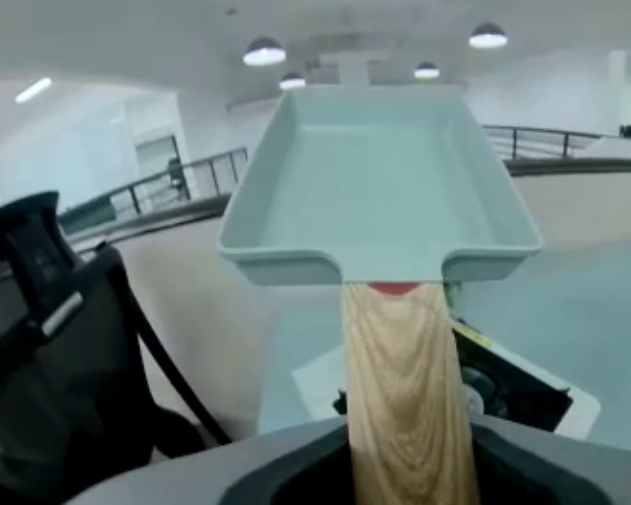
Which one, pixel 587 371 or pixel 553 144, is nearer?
pixel 587 371

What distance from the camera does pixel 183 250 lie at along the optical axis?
711mm

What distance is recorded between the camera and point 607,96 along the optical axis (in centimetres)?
246.5

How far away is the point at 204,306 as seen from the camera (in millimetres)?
775

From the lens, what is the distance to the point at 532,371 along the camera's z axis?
28.4 centimetres

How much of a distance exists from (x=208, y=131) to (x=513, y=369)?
656.0 cm

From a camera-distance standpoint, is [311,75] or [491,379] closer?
[491,379]

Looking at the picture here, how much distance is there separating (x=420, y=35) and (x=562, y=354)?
7.066 m

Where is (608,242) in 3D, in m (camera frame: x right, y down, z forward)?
(0.940, -0.051, 0.637)

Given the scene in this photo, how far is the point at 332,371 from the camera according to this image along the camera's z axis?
389 millimetres

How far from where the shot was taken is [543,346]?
0.390 m

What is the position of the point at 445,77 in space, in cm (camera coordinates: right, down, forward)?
(268.5, -403.9, 559.5)

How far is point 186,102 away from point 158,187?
64.30 inches

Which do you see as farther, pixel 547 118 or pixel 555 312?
pixel 547 118

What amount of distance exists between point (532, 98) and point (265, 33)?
16.437 ft

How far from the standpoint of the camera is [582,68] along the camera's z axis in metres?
2.702

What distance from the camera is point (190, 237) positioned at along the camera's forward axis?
69.7cm

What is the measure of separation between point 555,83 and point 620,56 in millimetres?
1229

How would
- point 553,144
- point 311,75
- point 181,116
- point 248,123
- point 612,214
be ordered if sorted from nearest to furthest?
point 612,214 < point 553,144 < point 181,116 < point 311,75 < point 248,123

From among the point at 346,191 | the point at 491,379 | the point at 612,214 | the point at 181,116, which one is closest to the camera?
the point at 346,191

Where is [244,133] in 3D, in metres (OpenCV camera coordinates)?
(-1.798, -2.857, 7.096)

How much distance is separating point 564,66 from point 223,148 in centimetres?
668.6

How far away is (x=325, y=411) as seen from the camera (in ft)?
1.087
